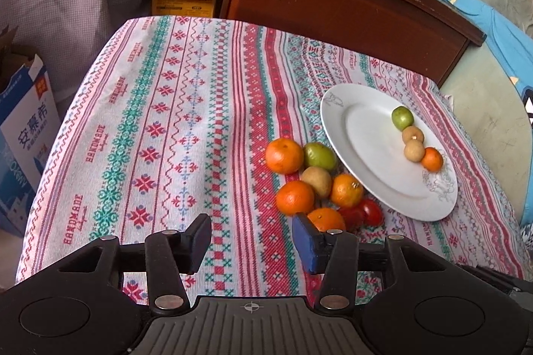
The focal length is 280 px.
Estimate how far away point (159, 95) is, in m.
0.273
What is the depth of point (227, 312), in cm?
5.7
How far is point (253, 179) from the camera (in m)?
0.237
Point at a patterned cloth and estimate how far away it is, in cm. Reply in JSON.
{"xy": [171, 122], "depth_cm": 25.2}
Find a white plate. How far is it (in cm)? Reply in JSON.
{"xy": [364, 137], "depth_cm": 30.1}
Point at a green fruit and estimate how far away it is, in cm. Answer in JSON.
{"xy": [320, 156], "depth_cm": 24.4}
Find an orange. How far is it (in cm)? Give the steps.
Position in the image: (284, 156)
Endpoints: (265, 156), (303, 156)
Size in the image = 303 - 265 = 38 px
True size ≈ 3.3 cm
Distance = focal length × true size / size in the image = 280 × 3.3 / 38 = 24.3 cm
